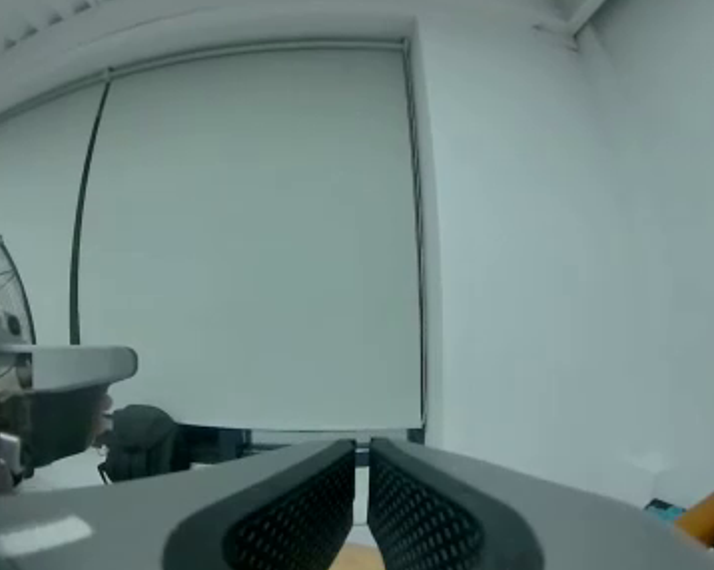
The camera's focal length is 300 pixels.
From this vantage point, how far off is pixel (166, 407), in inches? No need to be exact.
49 inches.
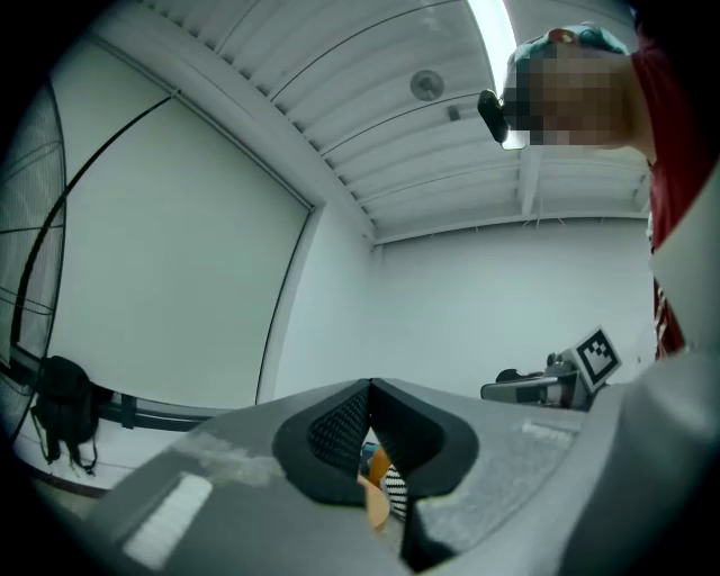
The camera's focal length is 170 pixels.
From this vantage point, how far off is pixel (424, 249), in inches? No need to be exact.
83 inches.
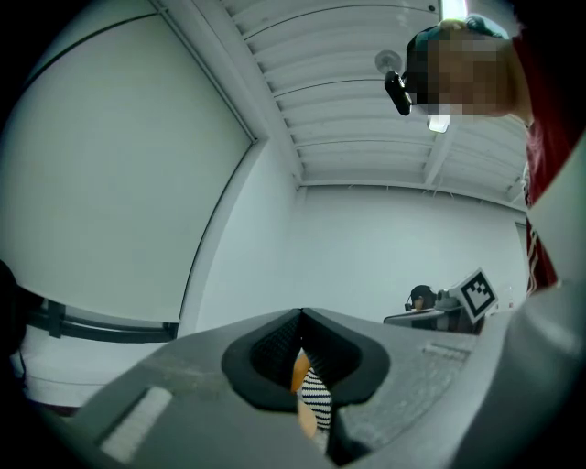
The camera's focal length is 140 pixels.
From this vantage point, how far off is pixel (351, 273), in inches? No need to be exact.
63 inches.
